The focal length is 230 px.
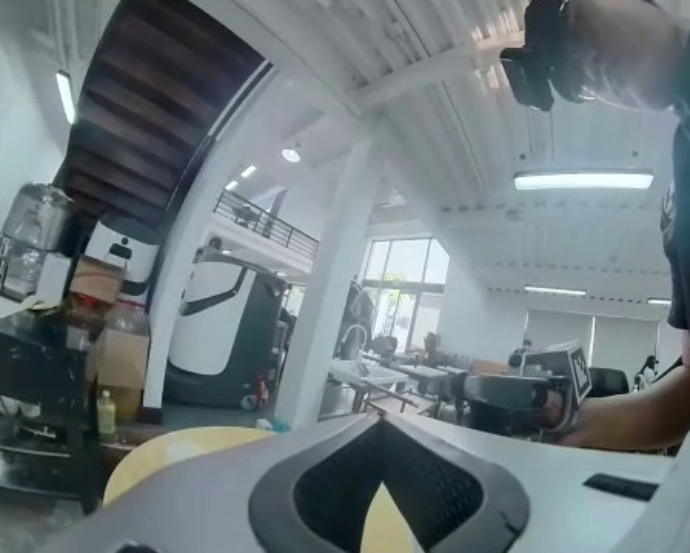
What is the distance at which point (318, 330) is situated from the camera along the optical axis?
4.483 ft

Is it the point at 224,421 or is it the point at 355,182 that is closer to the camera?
the point at 224,421

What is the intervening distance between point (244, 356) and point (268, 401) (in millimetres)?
385

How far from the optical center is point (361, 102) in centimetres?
156.2

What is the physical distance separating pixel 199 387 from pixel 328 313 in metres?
0.917

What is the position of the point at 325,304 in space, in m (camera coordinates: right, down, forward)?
(-0.117, 0.164, 1.397)

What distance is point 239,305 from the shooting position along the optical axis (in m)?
1.437

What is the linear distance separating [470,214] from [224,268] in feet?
8.901

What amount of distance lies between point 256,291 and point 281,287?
0.175 meters

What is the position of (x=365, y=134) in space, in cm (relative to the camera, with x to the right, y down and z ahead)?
(13.1, -111.1, 169.3)

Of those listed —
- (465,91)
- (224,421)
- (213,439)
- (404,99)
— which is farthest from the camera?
(404,99)

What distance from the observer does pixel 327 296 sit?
1401mm

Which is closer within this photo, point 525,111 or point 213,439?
point 213,439

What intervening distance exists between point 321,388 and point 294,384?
16.4 centimetres

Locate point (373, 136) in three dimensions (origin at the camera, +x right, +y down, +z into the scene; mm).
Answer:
(185, -1067, 1639)

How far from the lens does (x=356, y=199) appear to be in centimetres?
153.3

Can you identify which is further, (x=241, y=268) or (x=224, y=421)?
(x=241, y=268)

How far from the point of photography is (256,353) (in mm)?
1480

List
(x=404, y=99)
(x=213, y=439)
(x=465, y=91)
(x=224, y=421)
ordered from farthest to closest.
(x=404, y=99), (x=465, y=91), (x=224, y=421), (x=213, y=439)

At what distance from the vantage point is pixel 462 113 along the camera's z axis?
1.564 metres

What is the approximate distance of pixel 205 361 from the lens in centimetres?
128.8

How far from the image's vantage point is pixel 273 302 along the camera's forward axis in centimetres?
157.8

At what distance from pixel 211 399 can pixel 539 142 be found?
3111 mm
